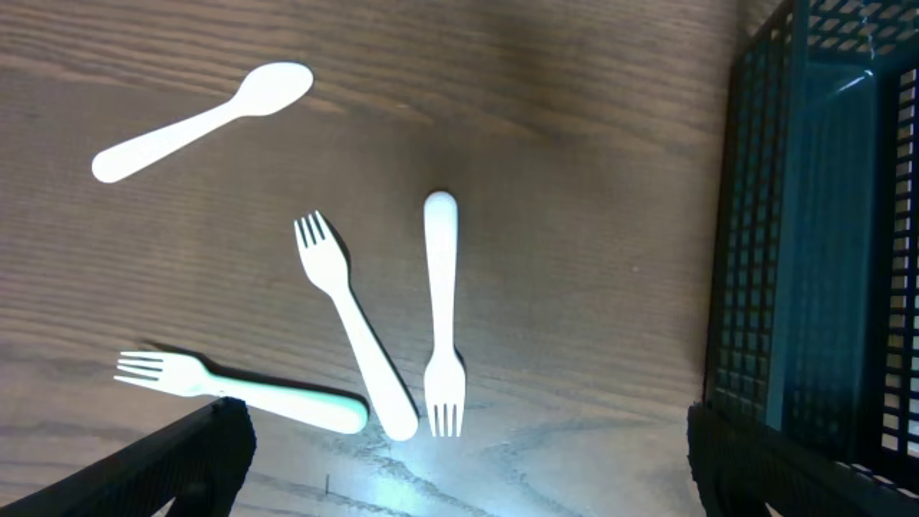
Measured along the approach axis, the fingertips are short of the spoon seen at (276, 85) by 26.8 cm.
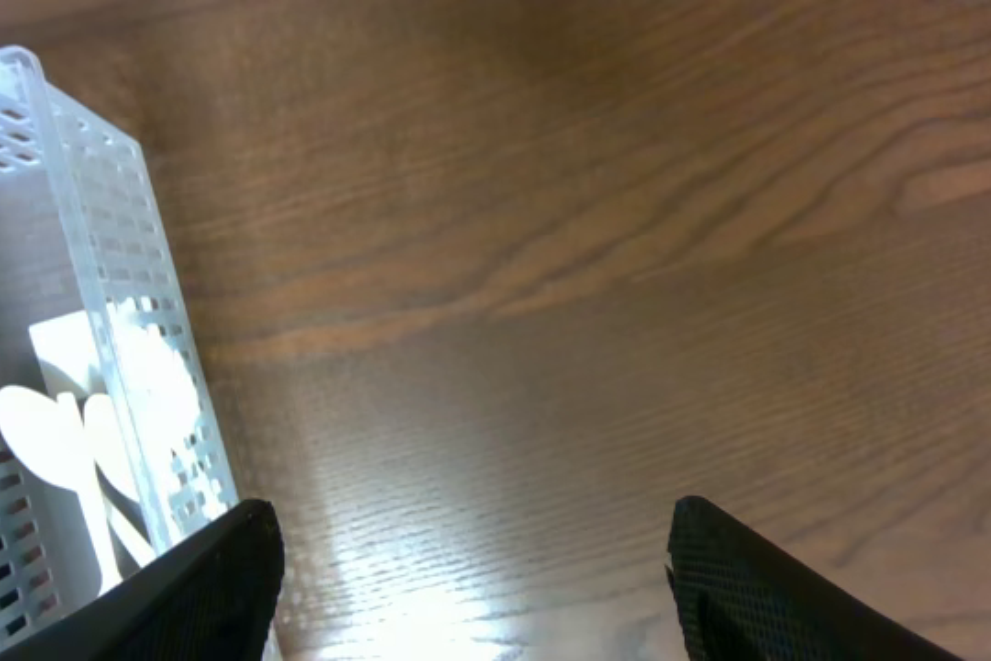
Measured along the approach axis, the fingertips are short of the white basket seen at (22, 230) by 23.6 cm.
